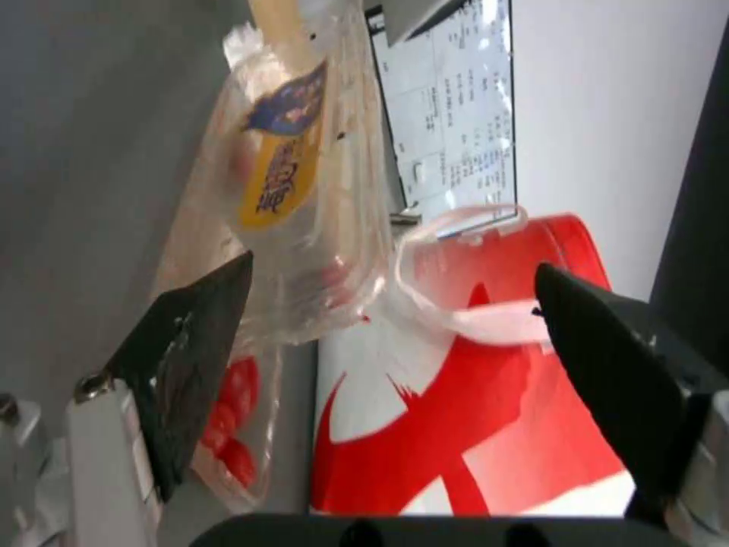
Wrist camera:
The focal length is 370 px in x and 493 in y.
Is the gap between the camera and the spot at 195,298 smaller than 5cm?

Nope

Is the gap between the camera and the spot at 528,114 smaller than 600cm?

Yep

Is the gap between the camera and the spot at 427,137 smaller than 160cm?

Nope

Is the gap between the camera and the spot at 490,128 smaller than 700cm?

Yep

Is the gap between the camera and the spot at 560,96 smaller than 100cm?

Nope

